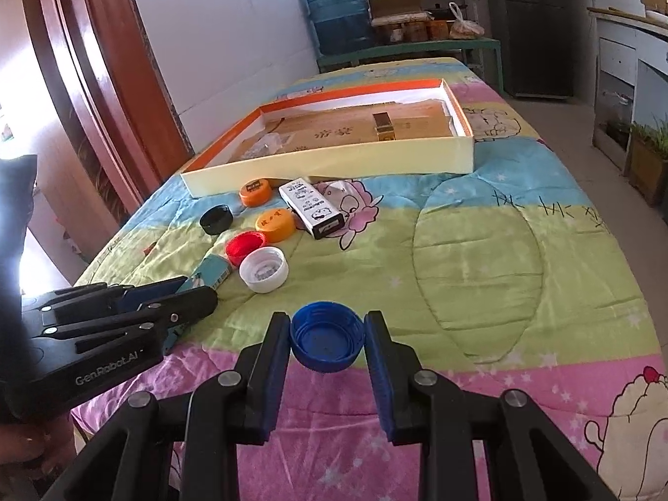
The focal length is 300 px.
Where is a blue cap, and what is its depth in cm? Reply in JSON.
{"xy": [327, 334], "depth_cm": 11.9}
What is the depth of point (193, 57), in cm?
45.3
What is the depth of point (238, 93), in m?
0.607
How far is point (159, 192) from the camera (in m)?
0.382
